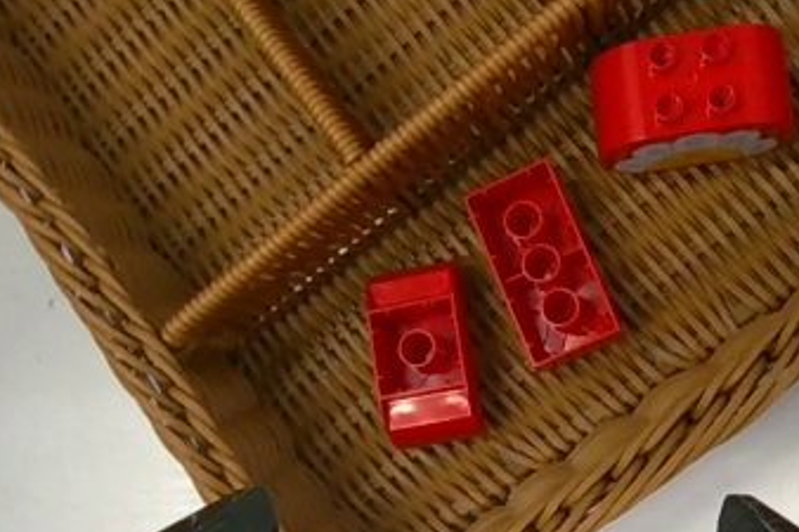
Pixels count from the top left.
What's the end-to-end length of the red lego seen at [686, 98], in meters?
0.060
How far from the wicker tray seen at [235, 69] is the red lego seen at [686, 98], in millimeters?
175
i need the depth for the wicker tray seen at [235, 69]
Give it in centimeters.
35.0
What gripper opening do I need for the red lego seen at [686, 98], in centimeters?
4.1
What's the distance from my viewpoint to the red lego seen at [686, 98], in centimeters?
28.4
